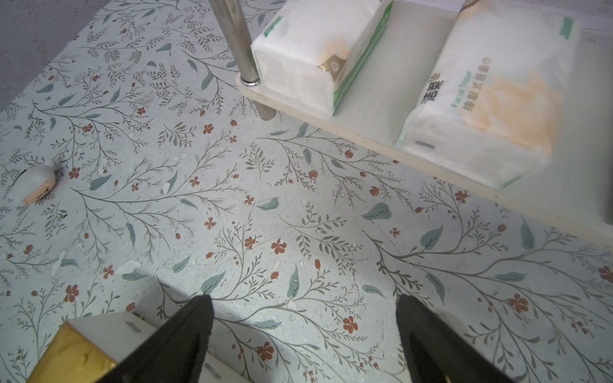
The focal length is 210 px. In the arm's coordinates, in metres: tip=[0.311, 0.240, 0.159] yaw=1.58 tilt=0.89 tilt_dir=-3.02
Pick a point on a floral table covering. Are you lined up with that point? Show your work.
Floral table covering: pixel (199, 198)
Going straight down, the gripper lands at: (322, 298)
Error right in the image ≈ -0.160 m
Error up in the image ≈ 0.108 m
Image right, in the arm's axes = (cos(yaw), sin(yaw)) = (cos(1.58), sin(1.58)) = (-0.009, 1.000)
Image up, in the arm's axes = (-sin(yaw), cos(yaw)) = (-1.000, -0.009)
Move = error right × image right + error up × image up = -0.160 × (-0.009, 1.000) + 0.108 × (-1.000, -0.009) = (-0.107, -0.161) m
Target = tip + move = (0.311, 0.240) + (-0.107, -0.161) = (0.204, 0.079) m
Distance to move = √((-0.107)² + (-0.161)²) = 0.193 m
Lined up (within 0.02 m)? 0.193 ≥ 0.02, so no
